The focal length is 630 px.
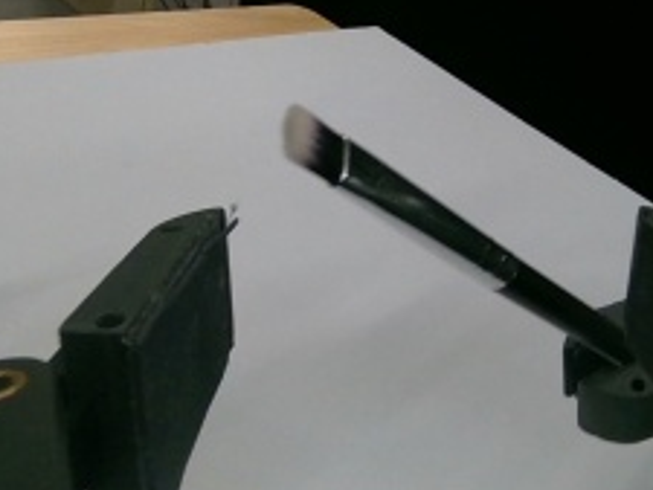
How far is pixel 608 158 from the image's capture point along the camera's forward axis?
1.125 metres

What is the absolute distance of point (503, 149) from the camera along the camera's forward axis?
0.478m

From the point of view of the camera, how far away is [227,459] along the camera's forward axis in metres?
0.228

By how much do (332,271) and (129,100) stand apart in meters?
0.177

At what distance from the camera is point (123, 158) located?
1.129 feet

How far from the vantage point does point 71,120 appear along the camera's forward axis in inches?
14.12

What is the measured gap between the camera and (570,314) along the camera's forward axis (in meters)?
0.107

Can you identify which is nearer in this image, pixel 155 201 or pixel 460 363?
pixel 460 363

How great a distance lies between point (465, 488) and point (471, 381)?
5.4cm

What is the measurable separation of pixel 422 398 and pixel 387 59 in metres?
0.368

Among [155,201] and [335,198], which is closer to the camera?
[155,201]

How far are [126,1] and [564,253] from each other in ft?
5.074

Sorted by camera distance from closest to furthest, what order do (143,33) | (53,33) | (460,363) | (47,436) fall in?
(47,436) < (460,363) < (53,33) < (143,33)

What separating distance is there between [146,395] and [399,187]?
42 mm

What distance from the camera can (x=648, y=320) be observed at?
0.318 ft

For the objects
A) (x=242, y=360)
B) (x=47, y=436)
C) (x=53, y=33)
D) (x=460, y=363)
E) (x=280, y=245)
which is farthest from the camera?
(x=53, y=33)

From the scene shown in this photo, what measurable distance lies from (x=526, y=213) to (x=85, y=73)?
29.8 cm

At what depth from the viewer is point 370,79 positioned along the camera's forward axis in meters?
0.511

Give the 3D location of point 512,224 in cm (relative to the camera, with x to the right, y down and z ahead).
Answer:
(11.9, -1.3, 39.6)

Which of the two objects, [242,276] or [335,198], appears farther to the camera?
[335,198]

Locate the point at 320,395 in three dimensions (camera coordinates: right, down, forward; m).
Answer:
(-0.002, 0.061, 0.259)

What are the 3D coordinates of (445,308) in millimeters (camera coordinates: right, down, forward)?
(61, 32, 318)

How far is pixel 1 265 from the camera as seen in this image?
0.269 metres
